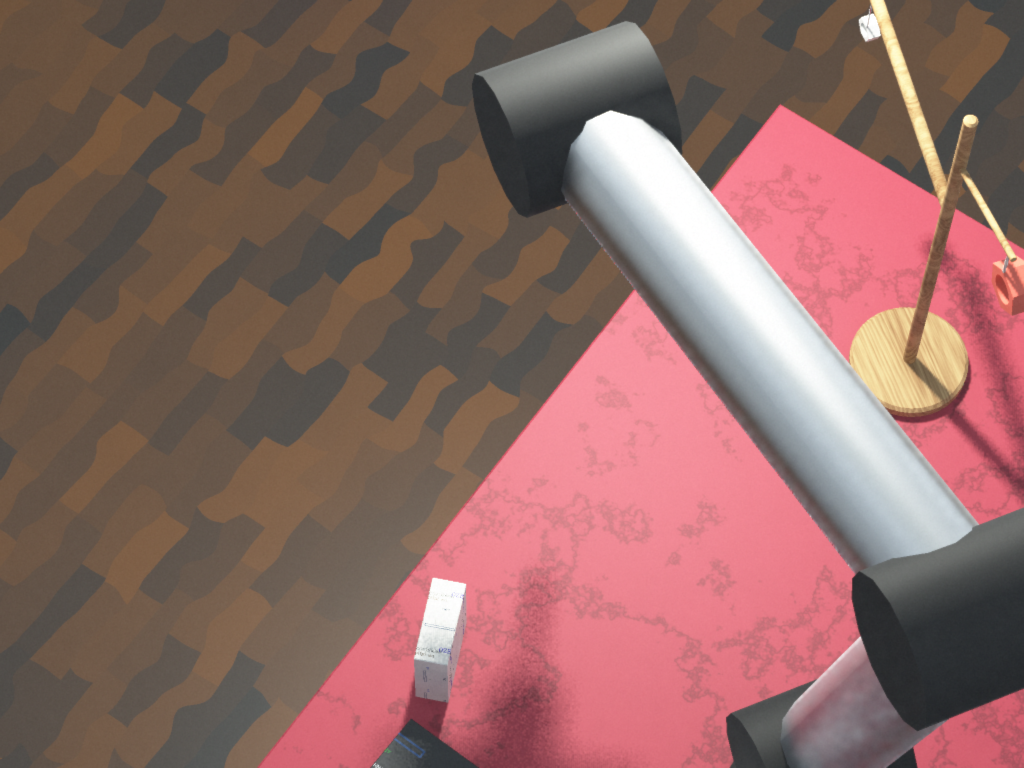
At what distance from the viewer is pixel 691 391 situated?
9.334ft

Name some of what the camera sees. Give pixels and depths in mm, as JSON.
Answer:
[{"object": "nut", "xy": [871, 28], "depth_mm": 2684}]

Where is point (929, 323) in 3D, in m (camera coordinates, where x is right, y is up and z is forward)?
(0.370, 0.054, 2.862)

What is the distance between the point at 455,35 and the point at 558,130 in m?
1.601

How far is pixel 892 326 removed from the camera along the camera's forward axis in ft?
9.383

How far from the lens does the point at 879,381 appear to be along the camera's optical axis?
283.5 cm

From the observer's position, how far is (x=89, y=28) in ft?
12.432

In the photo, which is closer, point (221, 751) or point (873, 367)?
point (873, 367)

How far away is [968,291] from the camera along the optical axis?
2892 mm

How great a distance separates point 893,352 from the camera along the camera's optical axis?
2848 millimetres

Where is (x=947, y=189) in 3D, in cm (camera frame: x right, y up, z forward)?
(34.7, 15.5, 257.8)

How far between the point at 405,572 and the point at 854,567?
1469 millimetres

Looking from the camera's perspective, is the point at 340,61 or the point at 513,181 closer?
the point at 513,181

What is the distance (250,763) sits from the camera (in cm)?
338.1

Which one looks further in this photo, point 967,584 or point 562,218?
point 562,218

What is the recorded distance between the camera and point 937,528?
2.019 m

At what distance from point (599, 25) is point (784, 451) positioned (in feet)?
5.836

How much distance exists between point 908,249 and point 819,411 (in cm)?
86.6
